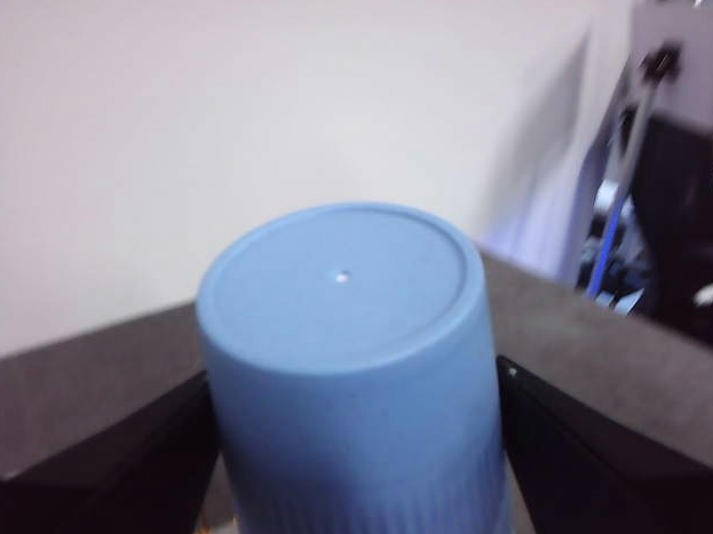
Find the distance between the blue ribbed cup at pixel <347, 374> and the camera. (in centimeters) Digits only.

8.1

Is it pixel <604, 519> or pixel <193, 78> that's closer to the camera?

pixel <604, 519>

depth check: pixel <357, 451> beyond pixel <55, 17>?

Nope.

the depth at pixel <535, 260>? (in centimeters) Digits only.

128.9

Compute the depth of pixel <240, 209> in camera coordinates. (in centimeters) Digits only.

72.3

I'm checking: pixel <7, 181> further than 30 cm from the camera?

Yep.

